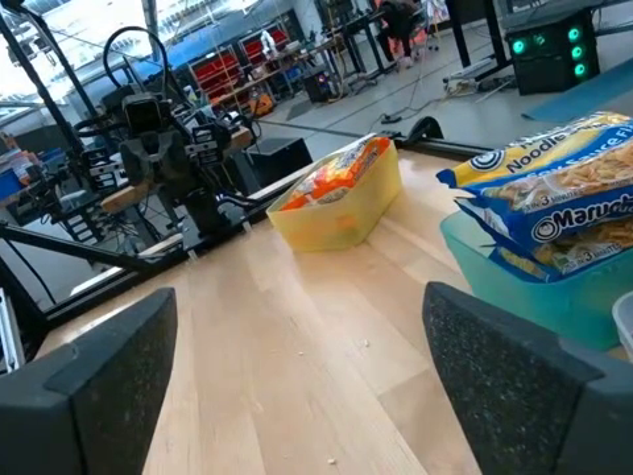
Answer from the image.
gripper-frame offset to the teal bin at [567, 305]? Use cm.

In the gripper's frame, the offset from the fingertips to the teal bin at [567, 305] is 17.7 centimeters right, 7.4 centimeters down and 13.3 centimeters forward.

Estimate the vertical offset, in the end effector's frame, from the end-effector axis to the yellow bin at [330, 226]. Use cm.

In the tool frame, the vertical correction needed to align with the yellow bin at [330, 226] is 12.1 centimeters down.

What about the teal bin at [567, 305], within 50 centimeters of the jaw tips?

yes

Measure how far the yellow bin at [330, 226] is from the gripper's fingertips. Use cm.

The fingertips are 43.9 centimeters from the yellow bin at [330, 226].

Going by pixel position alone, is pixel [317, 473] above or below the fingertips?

In the 2D image, pixel [317, 473] is below the fingertips.

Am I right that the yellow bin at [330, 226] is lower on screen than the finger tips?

No.

